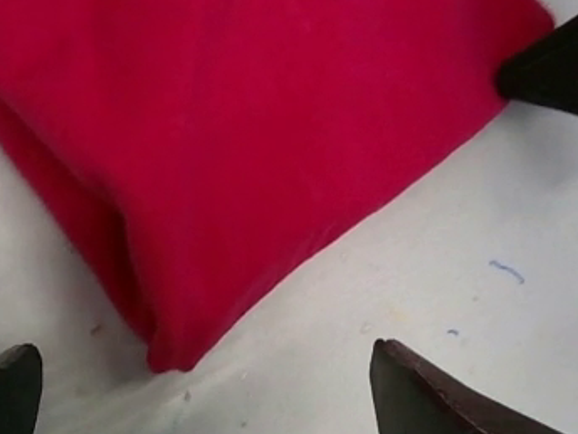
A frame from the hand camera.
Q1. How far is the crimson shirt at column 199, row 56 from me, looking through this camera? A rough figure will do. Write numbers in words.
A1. eighteen centimetres

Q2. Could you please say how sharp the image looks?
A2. Somewhat soft and blurry

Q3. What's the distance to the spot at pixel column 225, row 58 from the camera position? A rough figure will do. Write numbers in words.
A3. nineteen centimetres

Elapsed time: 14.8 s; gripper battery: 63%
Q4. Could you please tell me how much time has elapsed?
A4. 14.8 s

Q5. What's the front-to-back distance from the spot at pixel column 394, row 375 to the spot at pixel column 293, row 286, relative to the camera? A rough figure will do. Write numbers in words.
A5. seven centimetres

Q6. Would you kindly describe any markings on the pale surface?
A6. It has a few small blue pen-like marks and some faint specks and stains.

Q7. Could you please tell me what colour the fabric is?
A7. Deep red

